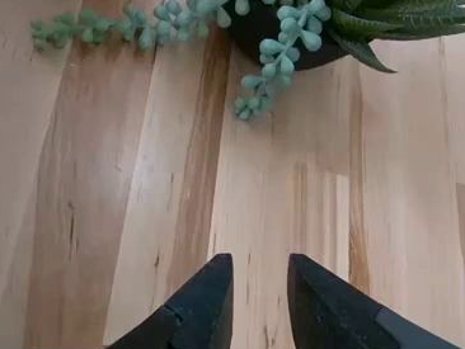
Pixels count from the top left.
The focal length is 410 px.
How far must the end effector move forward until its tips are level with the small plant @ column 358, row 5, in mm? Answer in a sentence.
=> The gripper's remaining advance to be level with the small plant @ column 358, row 5 is 113mm.
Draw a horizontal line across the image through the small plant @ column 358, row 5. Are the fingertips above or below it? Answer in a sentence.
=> In the image, the fingertips are below the small plant @ column 358, row 5.
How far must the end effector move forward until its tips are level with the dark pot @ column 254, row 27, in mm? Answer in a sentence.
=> The gripper's remaining advance to be level with the dark pot @ column 254, row 27 is 138mm.
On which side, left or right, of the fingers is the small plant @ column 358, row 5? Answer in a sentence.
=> Aligning the TCP with the small plant @ column 358, row 5 requires a shift to the right.
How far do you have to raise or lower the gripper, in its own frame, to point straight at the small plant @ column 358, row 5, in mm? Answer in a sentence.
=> The TCP, moving up or down in the gripper's frame to center on the small plant @ column 358, row 5, needs to go 76mm up.
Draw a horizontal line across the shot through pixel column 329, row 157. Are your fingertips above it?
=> No.
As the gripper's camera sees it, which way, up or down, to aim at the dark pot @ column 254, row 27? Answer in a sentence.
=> To be aimed dead at the dark pot @ column 254, row 27, I should move in my camera view up.
